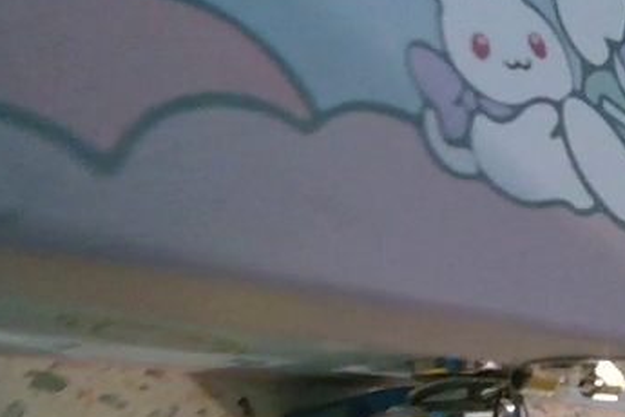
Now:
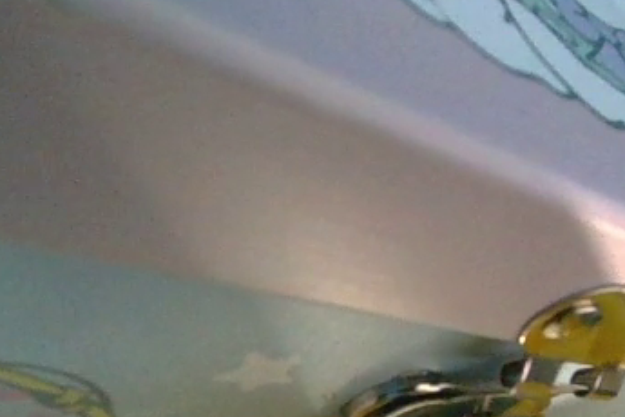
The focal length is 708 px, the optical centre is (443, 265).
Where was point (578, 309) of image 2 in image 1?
moved
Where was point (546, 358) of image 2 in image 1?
moved
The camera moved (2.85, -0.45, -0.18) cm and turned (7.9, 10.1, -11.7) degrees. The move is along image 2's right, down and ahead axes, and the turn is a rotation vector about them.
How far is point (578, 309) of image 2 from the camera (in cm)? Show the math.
Match in image 1: it moved, so can't triangulate
Depth ≈ 6.0 cm
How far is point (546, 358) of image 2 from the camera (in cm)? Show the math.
Match in image 1: it moved, so can't triangulate
Depth ≈ 6.8 cm
